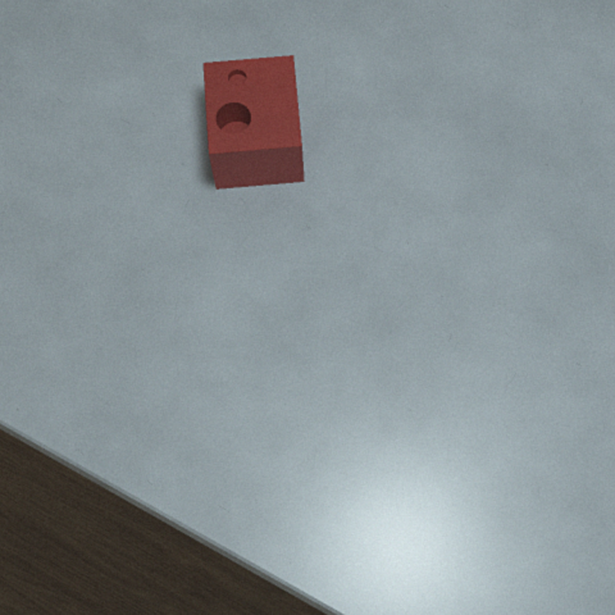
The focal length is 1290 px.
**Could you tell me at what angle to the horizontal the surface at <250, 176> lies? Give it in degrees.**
90

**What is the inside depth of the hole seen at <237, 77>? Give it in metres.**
0.006

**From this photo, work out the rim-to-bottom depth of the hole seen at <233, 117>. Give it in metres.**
0.026

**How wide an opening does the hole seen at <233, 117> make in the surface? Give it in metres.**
0.024

